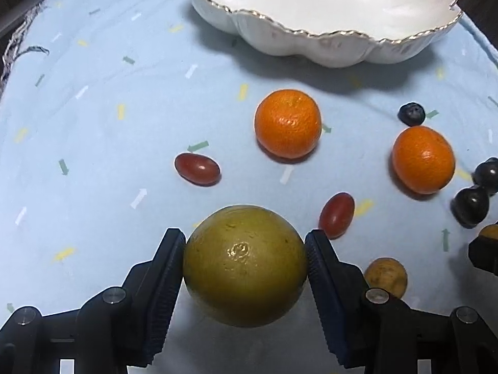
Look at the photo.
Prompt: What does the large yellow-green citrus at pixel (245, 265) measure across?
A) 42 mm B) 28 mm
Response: A)

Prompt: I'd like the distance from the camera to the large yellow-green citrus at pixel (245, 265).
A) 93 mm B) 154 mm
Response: A)

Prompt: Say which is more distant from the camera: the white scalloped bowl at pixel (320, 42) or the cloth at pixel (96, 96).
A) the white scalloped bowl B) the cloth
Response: B)

